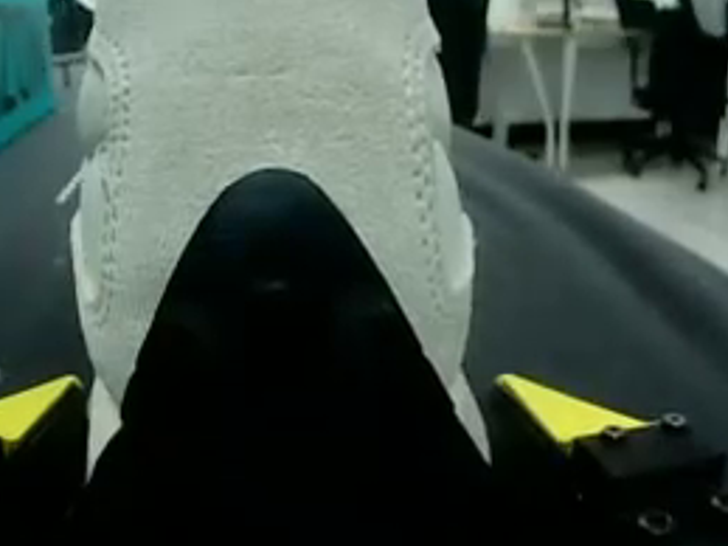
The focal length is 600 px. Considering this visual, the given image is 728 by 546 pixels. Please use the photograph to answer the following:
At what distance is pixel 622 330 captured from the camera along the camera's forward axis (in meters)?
0.182

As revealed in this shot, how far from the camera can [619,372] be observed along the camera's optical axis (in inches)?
6.37

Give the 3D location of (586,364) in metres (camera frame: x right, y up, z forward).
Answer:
(0.066, -0.028, 0.167)

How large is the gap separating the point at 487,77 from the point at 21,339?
3540 mm

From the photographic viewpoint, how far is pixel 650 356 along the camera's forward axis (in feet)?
0.550

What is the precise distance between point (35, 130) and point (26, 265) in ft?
1.193

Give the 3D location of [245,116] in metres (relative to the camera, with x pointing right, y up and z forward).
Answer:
(-0.019, 0.025, 0.091)

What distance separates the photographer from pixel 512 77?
3397 millimetres

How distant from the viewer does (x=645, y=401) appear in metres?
0.147

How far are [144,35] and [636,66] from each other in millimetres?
3557

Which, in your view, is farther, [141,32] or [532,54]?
[532,54]

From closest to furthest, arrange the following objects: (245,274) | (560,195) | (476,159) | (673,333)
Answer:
(245,274) < (673,333) < (560,195) < (476,159)

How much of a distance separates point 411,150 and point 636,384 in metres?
0.106

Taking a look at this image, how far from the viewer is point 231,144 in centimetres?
9.1

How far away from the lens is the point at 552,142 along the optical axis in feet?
10.280

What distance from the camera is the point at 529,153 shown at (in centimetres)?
334.6

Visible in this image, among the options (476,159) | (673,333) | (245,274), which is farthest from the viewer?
(476,159)

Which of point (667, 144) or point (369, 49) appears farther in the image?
point (667, 144)

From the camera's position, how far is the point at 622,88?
3.611 meters

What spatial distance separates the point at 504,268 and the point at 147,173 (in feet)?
0.536

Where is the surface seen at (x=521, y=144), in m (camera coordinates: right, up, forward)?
(0.987, 0.764, 3.533)

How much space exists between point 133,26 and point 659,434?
10.9 cm

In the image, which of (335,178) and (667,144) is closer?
(335,178)
